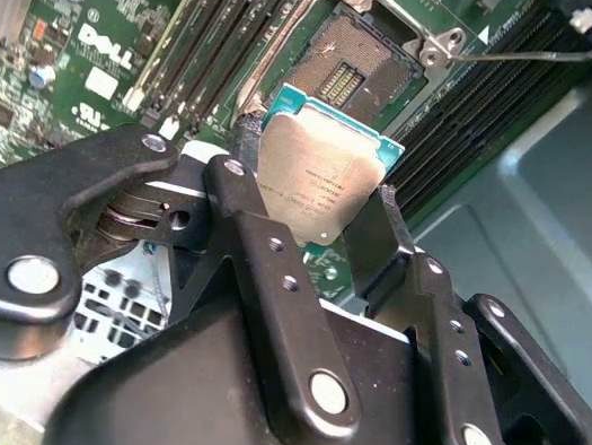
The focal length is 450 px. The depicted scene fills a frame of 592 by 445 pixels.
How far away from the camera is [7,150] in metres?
0.23

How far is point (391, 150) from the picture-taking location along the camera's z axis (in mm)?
145

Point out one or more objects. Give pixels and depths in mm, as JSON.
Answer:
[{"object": "thin locking lever", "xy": [532, 55], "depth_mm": 164}, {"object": "cpu", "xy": [334, 164], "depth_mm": 144}]

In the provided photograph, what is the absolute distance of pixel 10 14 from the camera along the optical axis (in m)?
0.18

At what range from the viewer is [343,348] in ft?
0.27

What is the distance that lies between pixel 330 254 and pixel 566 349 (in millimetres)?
140

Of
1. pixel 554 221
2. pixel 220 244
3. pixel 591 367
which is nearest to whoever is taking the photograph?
pixel 220 244

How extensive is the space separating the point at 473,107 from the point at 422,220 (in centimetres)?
7.1

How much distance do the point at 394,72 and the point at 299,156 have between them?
0.09 meters

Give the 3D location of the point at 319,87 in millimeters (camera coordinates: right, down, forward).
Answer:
(11, -65, 211)

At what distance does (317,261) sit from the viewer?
28.2 cm

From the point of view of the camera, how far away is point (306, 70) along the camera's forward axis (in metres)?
0.21

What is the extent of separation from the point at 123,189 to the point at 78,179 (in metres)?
0.01

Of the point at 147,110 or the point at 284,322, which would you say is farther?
the point at 147,110

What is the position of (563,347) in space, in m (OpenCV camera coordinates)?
(0.096, 0.045, 0.166)

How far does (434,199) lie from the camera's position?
0.831 feet

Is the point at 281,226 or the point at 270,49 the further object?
the point at 270,49

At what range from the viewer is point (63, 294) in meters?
0.06
